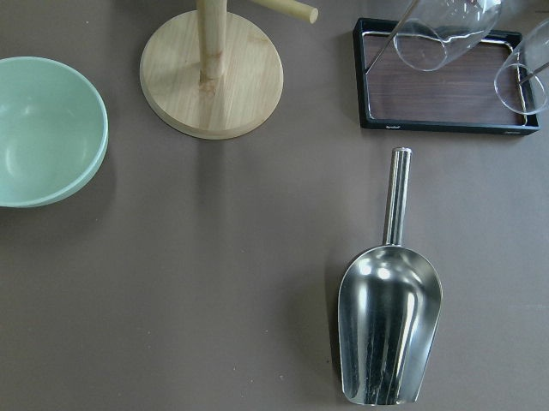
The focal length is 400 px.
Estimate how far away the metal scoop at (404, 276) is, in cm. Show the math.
Real span ≈ 8.4 cm
Opposite edges: (344, 276), (437, 276)
Span in the image = 437 - 344 = 93 px
Depth = focal length · real span / span in the image = 400 · 8.4 / 93 = 36.1 cm
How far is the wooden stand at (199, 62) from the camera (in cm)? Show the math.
Real span ≈ 14.7 cm
Opposite edges: (162, 26), (260, 123)
Span in the image = √((260 - 162)² + (123 - 26)²) = 138 px
Depth = focal length · real span / span in the image = 400 · 14.7 / 138 = 42.6 cm
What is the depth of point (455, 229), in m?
0.424
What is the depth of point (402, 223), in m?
0.367
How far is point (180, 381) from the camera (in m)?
0.347
